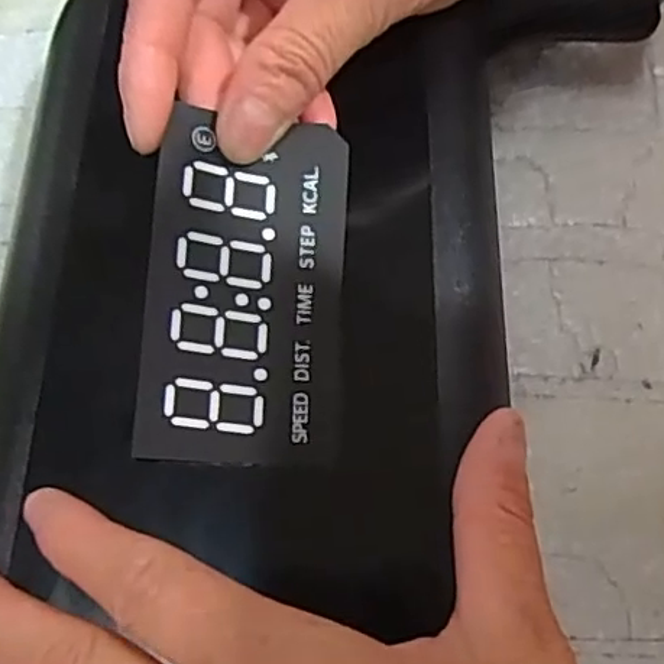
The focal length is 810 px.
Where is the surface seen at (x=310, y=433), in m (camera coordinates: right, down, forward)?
(-0.005, 0.025, 0.196)

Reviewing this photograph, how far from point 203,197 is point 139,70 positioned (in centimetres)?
3.3

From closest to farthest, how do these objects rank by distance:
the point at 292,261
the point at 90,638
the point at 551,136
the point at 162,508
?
the point at 90,638 → the point at 162,508 → the point at 292,261 → the point at 551,136

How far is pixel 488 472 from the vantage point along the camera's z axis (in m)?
0.179

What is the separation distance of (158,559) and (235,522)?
0.095 feet

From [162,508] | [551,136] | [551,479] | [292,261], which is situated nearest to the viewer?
[162,508]

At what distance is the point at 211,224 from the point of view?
8.29 inches

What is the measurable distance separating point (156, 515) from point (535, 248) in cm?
15.9

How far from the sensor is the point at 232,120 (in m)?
0.209

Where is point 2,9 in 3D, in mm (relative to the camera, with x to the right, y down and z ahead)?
(-131, -127, 330)

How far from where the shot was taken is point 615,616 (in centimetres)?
22.3

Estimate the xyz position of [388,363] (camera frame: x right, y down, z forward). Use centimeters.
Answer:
(1.4, 0.9, 20.7)

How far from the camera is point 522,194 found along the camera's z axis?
285 millimetres

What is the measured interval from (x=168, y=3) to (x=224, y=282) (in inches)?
2.65

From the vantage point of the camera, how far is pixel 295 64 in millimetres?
204

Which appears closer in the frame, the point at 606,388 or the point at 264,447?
the point at 264,447

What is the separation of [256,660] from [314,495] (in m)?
0.054

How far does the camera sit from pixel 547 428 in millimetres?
248

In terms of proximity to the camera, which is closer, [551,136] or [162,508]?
[162,508]

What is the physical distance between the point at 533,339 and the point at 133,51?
145 mm

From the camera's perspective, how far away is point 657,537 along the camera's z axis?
233 mm

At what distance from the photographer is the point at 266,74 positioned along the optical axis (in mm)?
205
